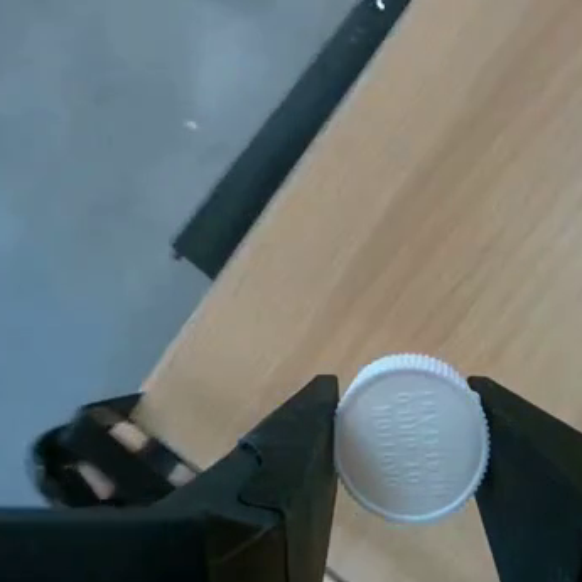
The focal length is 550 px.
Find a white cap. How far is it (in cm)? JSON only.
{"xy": [409, 437], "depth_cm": 9.3}
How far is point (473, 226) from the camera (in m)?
0.167
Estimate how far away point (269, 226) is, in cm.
17.5
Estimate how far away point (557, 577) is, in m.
0.069
